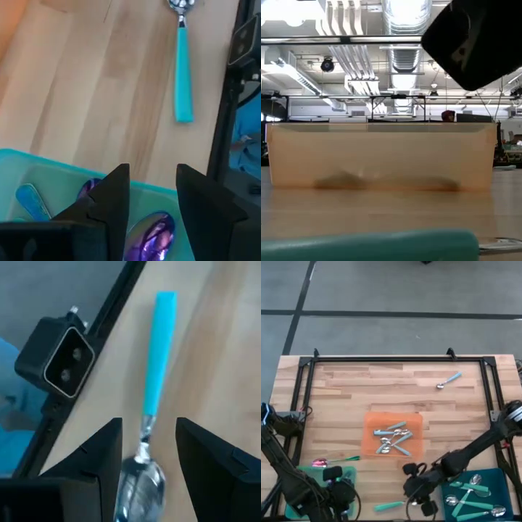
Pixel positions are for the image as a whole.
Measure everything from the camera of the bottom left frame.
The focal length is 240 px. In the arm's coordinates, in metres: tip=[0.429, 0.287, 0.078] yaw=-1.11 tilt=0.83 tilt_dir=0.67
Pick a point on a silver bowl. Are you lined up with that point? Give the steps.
Silver bowl: at (140, 478)
Where the gripper would land if lowered vertically: (167, 456)
Offset right in the picture ≈ -0.018 m
Offset up in the picture ≈ -0.016 m
Picture right, in the arm's axes = (cos(yaw), sin(yaw)) = (cos(-1.11), sin(-1.11)) = (0.445, -0.896)
Picture up, in the arm's axes = (-sin(yaw), cos(yaw)) = (0.896, 0.445)
Move = offset right × picture right + offset up × picture up = -0.018 × (0.445, -0.896) + (-0.016) × (0.896, 0.445) = (-0.022, 0.009) m
Target = tip + move = (0.429, 0.287) + (-0.022, 0.009) = (0.407, 0.296) m
Distance to move = √((-0.022)² + 0.009²) = 0.024 m
Lined up (within 0.02 m)? 0.024 ≥ 0.02, so no
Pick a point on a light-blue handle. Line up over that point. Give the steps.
Light-blue handle: at (159, 347)
Where the gripper would land if lowered vertically: (167, 456)
Offset right in the picture ≈ 0.000 m
Offset up in the picture ≈ 0.084 m
Picture right, in the arm's axes = (cos(yaw), sin(yaw)) = (cos(-1.11), sin(-1.11)) = (0.445, -0.896)
Picture up, in the arm's axes = (-sin(yaw), cos(yaw)) = (0.896, 0.445)
Move = offset right × picture right + offset up × picture up = 0.000 × (0.445, -0.896) + 0.084 × (0.896, 0.445) = (0.075, 0.037) m
Target = tip + move = (0.429, 0.287) + (0.075, 0.037) = (0.504, 0.324) m
Distance to move = √(0.075² + 0.037²) = 0.084 m
Lined up to begin with (within 0.02 m)? 0.084 ≥ 0.02, so no
